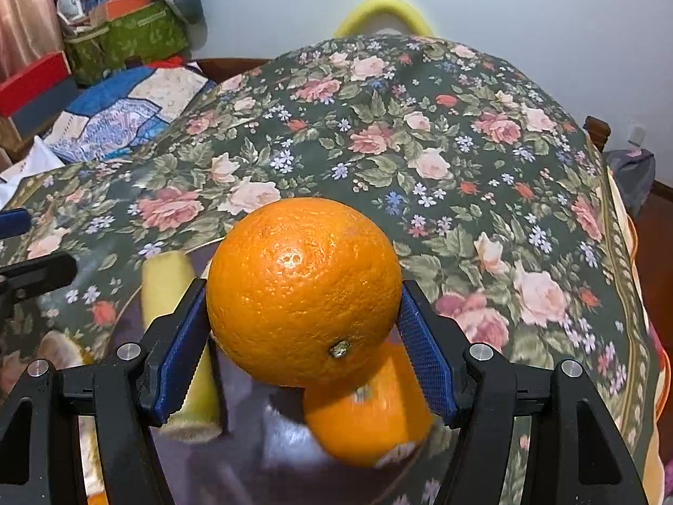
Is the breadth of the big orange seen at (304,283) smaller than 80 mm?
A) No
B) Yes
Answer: B
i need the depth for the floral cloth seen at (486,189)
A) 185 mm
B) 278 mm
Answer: B
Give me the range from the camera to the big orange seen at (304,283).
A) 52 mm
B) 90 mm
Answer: B
